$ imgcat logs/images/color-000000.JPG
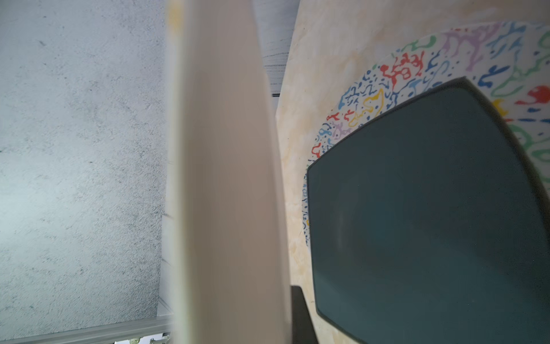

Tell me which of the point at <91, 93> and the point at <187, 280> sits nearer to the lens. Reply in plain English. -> The point at <187, 280>.
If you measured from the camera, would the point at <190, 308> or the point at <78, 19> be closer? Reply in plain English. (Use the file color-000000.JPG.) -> The point at <190, 308>.
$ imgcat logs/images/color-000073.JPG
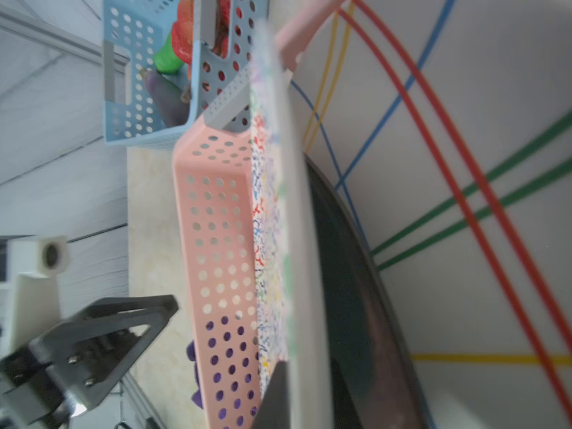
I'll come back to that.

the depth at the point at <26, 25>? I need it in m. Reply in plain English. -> It's about 0.490 m away.
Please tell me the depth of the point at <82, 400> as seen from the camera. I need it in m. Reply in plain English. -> 0.183 m, roughly.
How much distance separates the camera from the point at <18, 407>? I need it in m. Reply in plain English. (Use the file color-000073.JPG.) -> The point at <18, 407> sits about 0.162 m away.
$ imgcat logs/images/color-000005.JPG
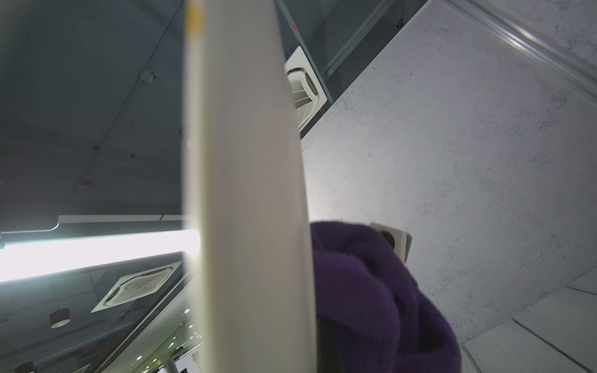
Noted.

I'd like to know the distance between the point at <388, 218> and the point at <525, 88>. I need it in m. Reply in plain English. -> ~0.388 m
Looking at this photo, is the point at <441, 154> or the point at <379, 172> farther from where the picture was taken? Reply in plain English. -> Looks like the point at <379, 172>.
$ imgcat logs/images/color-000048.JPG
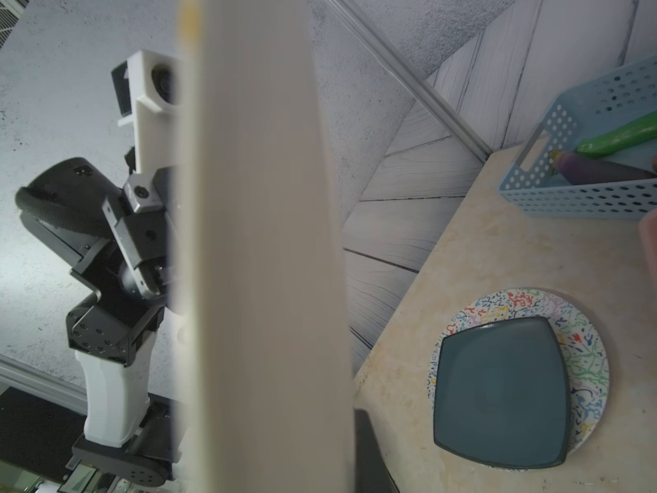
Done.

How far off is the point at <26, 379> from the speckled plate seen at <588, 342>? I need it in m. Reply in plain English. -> It comes to 1.037 m.
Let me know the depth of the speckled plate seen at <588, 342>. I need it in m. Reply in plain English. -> Estimated at 0.323 m.
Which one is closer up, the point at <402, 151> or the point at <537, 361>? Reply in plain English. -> The point at <537, 361> is nearer the lens.
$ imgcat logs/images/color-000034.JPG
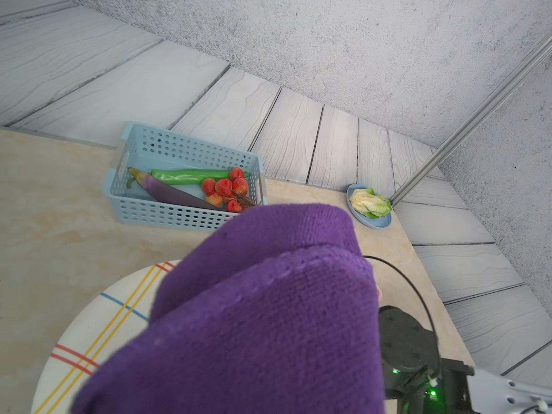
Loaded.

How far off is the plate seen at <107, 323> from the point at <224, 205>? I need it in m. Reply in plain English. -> ~0.265 m
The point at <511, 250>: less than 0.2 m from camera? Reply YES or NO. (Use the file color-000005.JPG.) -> NO
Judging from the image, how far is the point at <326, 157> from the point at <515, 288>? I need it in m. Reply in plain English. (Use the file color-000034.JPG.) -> Roughly 0.715 m.
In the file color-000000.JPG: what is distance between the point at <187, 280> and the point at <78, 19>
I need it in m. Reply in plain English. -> Somewhere around 0.863 m.
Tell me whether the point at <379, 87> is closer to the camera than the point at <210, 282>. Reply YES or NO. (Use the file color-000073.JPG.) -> YES
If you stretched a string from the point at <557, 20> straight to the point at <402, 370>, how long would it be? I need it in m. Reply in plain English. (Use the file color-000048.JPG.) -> Best guess: 0.682 m.
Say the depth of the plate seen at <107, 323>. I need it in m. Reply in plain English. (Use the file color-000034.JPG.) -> The depth is 0.275 m.
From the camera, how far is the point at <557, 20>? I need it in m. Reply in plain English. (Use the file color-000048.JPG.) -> Maybe 0.532 m.
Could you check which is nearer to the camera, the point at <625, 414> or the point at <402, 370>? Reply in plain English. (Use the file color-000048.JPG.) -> The point at <625, 414>, by the look of it.
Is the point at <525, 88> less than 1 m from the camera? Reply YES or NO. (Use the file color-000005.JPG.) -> YES
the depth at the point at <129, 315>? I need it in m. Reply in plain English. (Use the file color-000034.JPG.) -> About 0.284 m.
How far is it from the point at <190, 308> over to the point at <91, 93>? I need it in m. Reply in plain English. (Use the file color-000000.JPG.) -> Roughly 0.810 m in a straight line.
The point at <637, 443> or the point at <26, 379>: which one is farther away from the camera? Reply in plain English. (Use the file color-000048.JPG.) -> The point at <26, 379>, by depth.
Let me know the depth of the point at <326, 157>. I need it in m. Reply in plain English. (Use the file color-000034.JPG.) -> 0.724 m or so.
